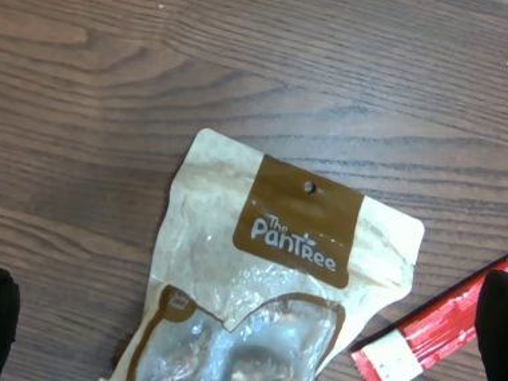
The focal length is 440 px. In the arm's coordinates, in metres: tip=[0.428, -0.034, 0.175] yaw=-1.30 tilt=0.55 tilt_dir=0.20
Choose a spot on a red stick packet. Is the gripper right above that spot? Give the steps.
Red stick packet: at (429, 334)
Going straight down, the gripper lands at: (228, 224)
Error right in the picture ≈ 0.125 m
Error up in the picture ≈ -0.068 m
Picture right, in the arm's axes = (cos(yaw), sin(yaw)) = (cos(-1.30), sin(-1.30)) = (0.267, -0.964)
Picture up, in the arm's axes = (-sin(yaw), cos(yaw)) = (0.964, 0.267)
Move = error right × picture right + error up × picture up = 0.125 × (0.267, -0.964) + (-0.068) × (0.964, 0.267) = (-0.032, -0.139) m
New position = tip + move = (0.428, -0.034) + (-0.032, -0.139) = (0.396, -0.173) m
Distance to move = √((-0.032)² + (-0.139)²) = 0.143 m
Lined up (within 0.02 m)? 0.143 ≥ 0.02, so no
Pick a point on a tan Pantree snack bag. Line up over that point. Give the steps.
Tan Pantree snack bag: at (284, 260)
Going straight down, the gripper lands at: (228, 224)
Error right in the picture ≈ 0.032 m
Error up in the picture ≈ -0.019 m
Picture right, in the arm's axes = (cos(yaw), sin(yaw)) = (cos(-1.30), sin(-1.30)) = (0.267, -0.964)
Picture up, in the arm's axes = (-sin(yaw), cos(yaw)) = (0.964, 0.267)
Move = error right × picture right + error up × picture up = 0.032 × (0.267, -0.964) + (-0.019) × (0.964, 0.267) = (-0.010, -0.036) m
New position = tip + move = (0.428, -0.034) + (-0.010, -0.036) = (0.418, -0.070) m
Distance to move = √((-0.010)² + (-0.036)²) = 0.037 m
Lined up already (within 0.02 m)? 0.037 ≥ 0.02, so no
